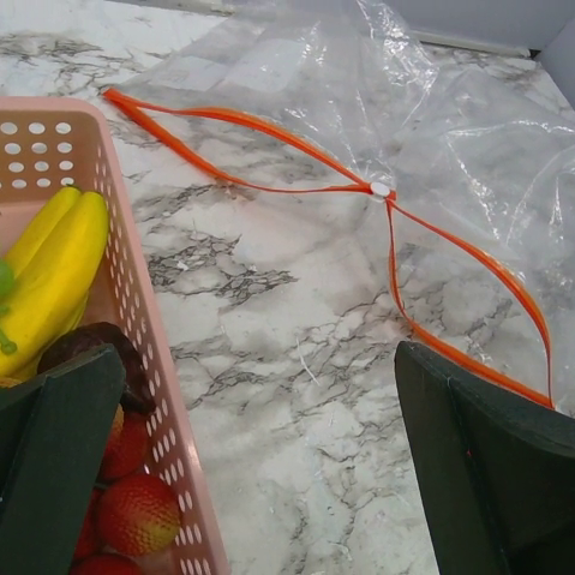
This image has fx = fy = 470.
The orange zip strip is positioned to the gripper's left.
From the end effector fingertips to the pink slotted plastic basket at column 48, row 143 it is 22.6 cm.
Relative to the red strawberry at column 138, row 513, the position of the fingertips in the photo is higher.
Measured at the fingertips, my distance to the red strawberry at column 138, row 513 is 11.6 cm.
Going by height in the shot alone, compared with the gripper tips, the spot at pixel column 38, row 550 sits lower.
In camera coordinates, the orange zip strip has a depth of 39.5 cm.
